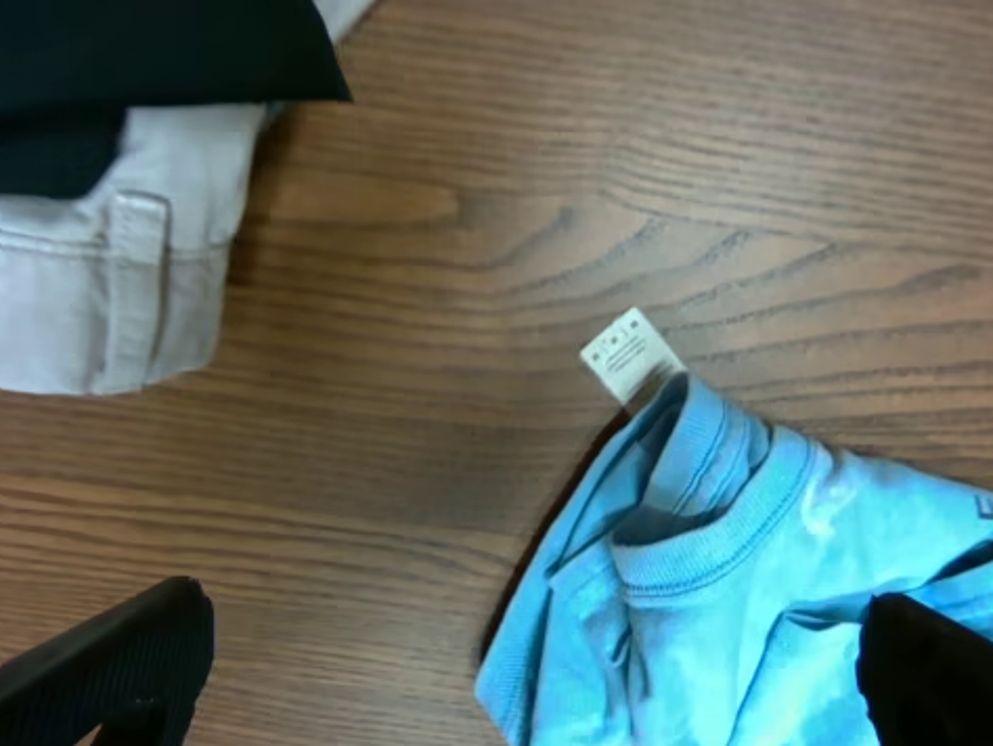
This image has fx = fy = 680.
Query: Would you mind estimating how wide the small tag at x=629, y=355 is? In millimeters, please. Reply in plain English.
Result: About 26 millimeters, judging by the image.
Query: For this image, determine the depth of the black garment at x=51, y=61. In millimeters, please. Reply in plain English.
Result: Around 121 millimeters.
